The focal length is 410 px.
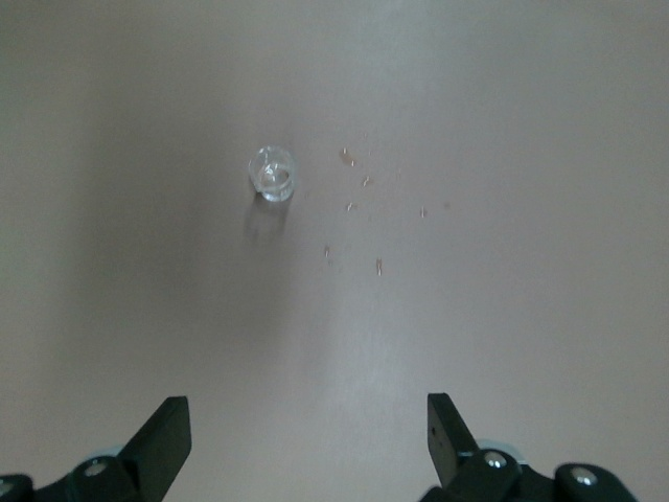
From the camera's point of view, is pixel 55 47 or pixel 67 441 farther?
pixel 55 47

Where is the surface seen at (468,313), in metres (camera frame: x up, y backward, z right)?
(-0.073, -0.488, 0.159)

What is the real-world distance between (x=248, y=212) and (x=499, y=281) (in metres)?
0.319

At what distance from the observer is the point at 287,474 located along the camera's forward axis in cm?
45.3

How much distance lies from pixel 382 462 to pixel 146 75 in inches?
22.01

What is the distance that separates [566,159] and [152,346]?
0.566 m

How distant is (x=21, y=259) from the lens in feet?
1.572

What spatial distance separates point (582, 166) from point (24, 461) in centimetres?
75.2

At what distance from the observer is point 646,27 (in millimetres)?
557

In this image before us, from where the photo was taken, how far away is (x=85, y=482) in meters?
0.098

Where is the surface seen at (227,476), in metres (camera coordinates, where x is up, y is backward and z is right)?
(-0.251, -0.450, -0.123)

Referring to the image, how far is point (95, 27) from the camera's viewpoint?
52.9 centimetres

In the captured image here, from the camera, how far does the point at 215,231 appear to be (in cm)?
49.3

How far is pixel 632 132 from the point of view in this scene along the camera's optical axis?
0.532 meters

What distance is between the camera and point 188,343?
1.545 feet

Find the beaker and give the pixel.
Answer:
(273,173)

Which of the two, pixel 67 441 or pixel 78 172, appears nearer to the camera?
pixel 67 441
